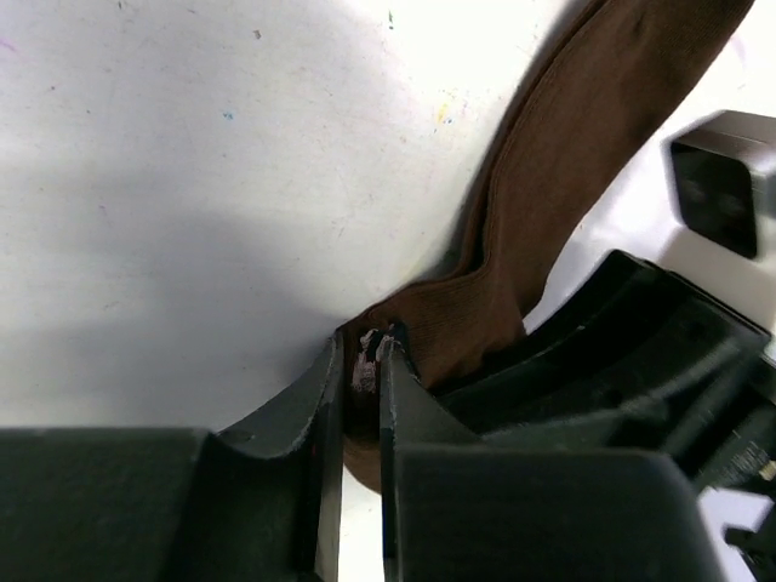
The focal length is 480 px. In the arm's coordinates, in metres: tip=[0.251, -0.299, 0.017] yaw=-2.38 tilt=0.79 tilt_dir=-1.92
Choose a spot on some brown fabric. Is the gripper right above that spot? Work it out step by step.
Brown fabric: at (628, 57)
Spot straight below the gripper: (363, 347)
Offset right in the image ≈ 0.128 m
Offset up in the image ≈ 0.077 m
Image right, in the arm's axes = (cos(yaw), sin(yaw)) = (cos(-2.38), sin(-2.38)) = (-0.724, -0.690)
Image up, in the arm's axes = (-sin(yaw), cos(yaw)) = (0.690, -0.724)
Move = offset right × image right + offset up × image up = 0.128 × (-0.724, -0.690) + 0.077 × (0.690, -0.724) = (-0.040, -0.144) m
Target = tip + move = (0.251, -0.299) + (-0.040, -0.144) = (0.211, -0.443) m
Length of the move = √((-0.040)² + (-0.144)²) = 0.149 m
Lined up (within 0.02 m)? 0.149 ≥ 0.02, so no
